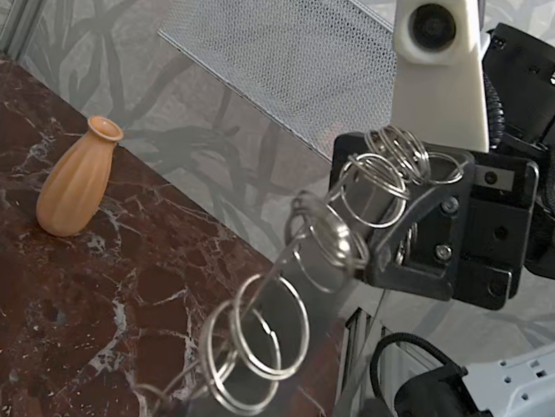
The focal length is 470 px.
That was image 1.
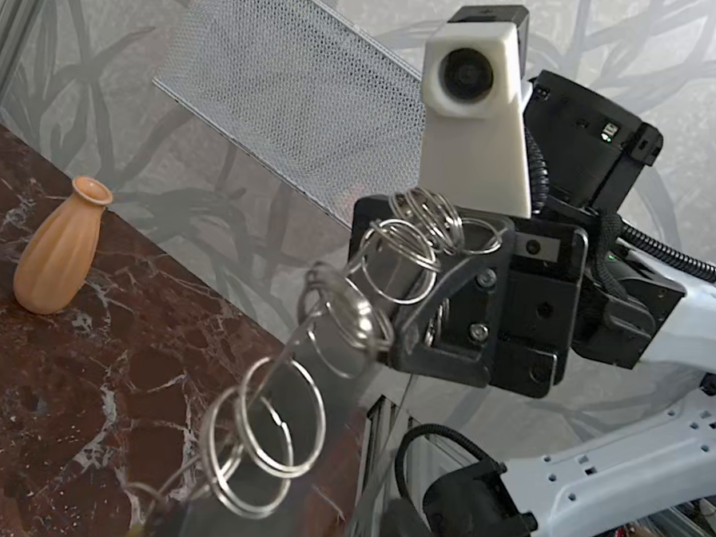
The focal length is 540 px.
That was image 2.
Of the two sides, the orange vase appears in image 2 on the left.
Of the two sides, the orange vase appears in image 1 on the left.
